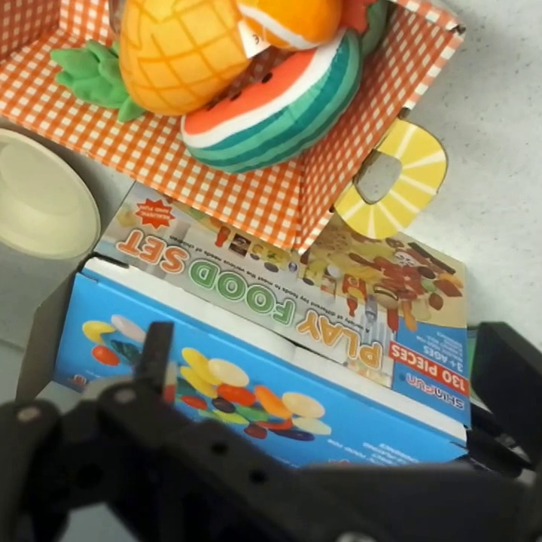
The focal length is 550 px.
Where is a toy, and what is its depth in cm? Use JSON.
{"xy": [296, 25], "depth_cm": 26.5}
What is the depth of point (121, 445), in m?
0.108
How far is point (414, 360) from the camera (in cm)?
38.6
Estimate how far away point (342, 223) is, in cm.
44.4
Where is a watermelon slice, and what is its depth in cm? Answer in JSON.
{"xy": [245, 134], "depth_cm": 31.9}
